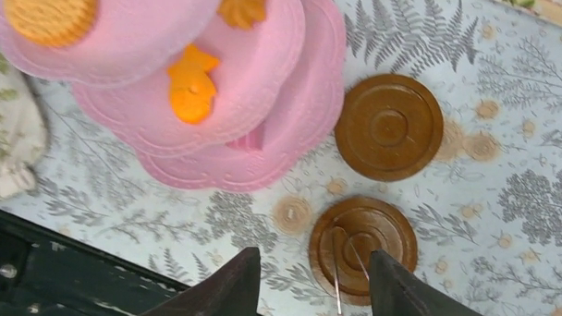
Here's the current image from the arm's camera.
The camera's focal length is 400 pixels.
- the round brown wooden saucer seen at (360, 219) lateral position vs fingertips: Right: 0.045 m
- the yellow biscuit seen at (49, 8) left or right of hand: Left
- gripper advance to level with the round brown wooden saucer seen at (360, 219): 0.171 m
